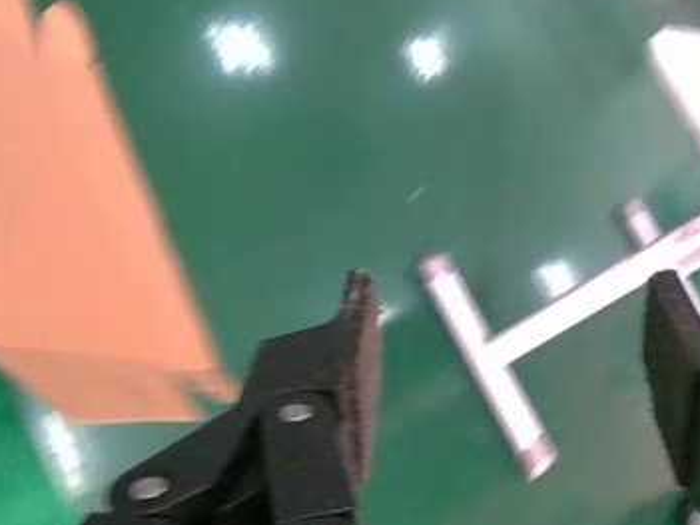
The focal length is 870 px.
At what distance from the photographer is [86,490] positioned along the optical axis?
44.4 cm

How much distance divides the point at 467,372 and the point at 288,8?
343 mm

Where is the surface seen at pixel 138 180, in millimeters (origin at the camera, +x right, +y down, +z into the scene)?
(-129, -51, 562)

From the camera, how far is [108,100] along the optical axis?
58.1cm

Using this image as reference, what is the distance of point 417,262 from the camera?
0.69 metres

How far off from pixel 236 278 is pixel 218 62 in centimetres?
18.7

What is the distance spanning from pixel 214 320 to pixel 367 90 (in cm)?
30.4

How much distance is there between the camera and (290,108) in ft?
2.25

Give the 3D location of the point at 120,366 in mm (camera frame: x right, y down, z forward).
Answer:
(-120, 55, 478)

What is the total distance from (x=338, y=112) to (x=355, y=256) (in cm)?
14.1

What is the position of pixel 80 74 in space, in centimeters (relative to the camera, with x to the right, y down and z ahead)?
(-16.7, -11.8, 57.2)

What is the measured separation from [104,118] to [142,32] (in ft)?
0.32

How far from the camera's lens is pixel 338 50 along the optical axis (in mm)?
765

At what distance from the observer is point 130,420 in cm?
46.2

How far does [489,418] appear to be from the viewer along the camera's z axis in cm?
64.2

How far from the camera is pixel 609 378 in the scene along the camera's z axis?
2.488 ft

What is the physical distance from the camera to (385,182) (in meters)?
0.71
